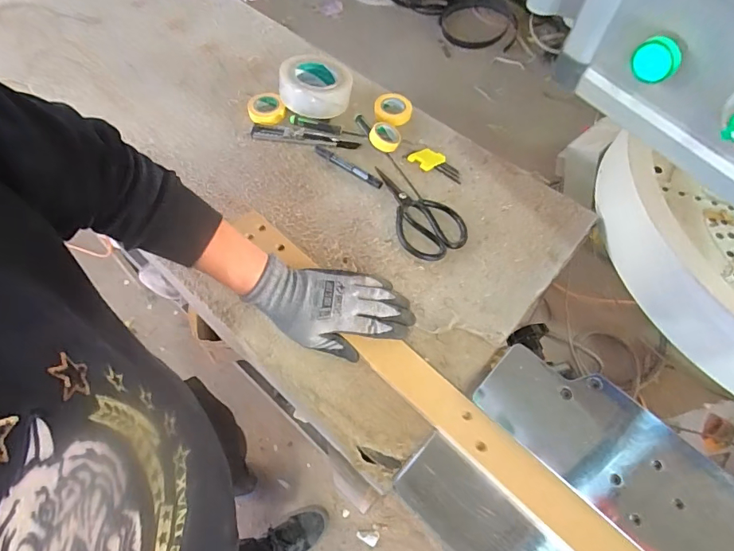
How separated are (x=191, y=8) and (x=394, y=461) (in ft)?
3.214

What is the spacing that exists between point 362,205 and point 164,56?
0.525m

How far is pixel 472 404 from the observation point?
523 millimetres

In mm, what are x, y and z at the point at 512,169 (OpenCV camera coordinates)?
(237, -173, 723)

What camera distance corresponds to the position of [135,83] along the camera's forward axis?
2.682 feet

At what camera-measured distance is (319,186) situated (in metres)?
0.704

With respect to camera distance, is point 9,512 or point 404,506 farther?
point 404,506

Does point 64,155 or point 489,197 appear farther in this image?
point 489,197

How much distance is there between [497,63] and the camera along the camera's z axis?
2227mm

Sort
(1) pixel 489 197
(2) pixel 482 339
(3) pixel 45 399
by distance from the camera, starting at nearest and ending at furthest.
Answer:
(3) pixel 45 399 < (2) pixel 482 339 < (1) pixel 489 197

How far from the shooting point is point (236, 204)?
2.223ft

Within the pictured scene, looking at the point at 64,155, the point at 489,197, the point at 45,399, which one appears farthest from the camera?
the point at 489,197

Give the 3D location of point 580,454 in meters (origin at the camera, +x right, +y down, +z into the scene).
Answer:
(0.381, 0.318, 0.790)

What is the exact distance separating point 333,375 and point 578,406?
19.74 inches

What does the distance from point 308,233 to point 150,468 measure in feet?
1.346

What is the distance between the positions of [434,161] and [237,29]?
1.679ft

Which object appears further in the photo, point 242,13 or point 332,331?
point 242,13

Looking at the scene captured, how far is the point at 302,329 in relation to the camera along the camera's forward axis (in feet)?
1.747

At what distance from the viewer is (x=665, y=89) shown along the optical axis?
1.010 feet

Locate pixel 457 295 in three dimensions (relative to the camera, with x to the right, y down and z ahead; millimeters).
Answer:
(124, 28, 607)

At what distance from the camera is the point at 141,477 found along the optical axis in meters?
0.297

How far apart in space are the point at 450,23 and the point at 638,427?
7.057ft

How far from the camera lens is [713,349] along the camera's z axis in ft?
1.773
